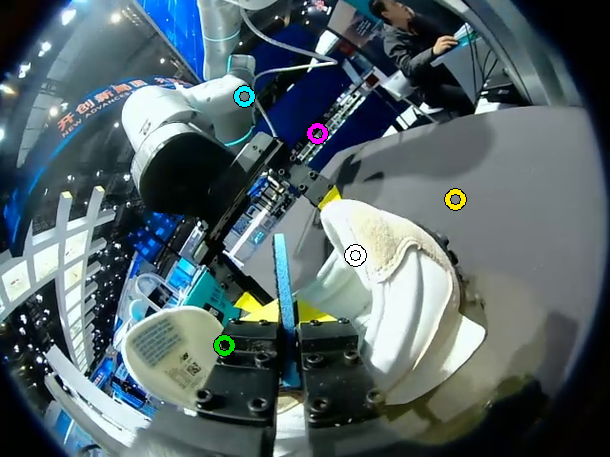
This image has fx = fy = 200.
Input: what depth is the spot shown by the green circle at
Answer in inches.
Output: Maybe 2.8 inches.
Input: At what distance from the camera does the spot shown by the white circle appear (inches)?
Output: Approximately 3.3 inches.
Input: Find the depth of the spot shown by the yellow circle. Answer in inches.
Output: The spot shown by the yellow circle sits about 6.3 inches away.
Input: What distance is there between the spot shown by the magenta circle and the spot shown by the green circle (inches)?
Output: It comes to 93.7 inches.
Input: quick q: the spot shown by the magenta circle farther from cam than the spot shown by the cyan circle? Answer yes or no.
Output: Yes
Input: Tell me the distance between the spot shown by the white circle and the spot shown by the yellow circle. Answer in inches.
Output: About 6.4 inches apart.
